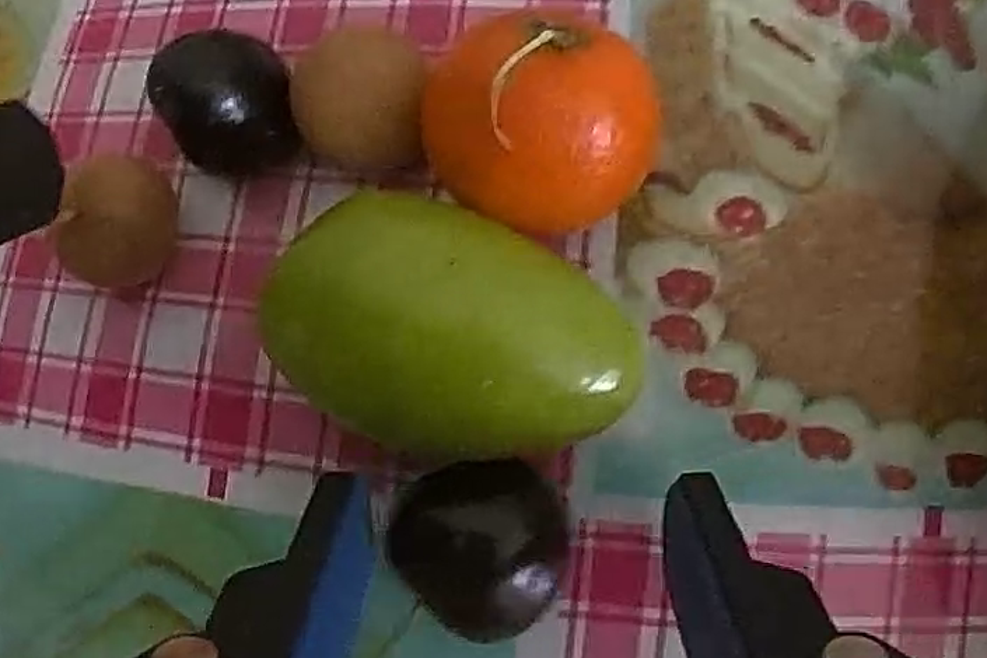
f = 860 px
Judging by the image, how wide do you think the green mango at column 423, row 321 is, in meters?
around 0.036m
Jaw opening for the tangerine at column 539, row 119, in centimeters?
around 3.6cm
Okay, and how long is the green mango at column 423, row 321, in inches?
around 2.1in
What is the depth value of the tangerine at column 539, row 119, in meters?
around 0.121m
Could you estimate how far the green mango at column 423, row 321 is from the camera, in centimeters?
around 11.5cm
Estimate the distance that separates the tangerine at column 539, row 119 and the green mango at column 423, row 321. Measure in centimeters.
around 3.3cm
